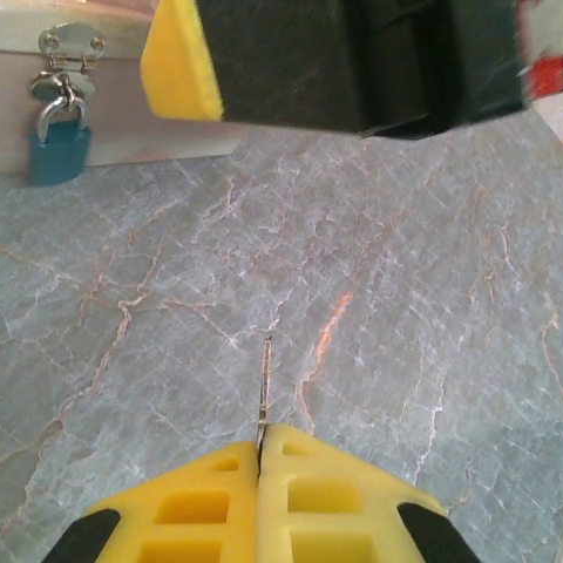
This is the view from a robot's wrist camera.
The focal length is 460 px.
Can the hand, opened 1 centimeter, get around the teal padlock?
no
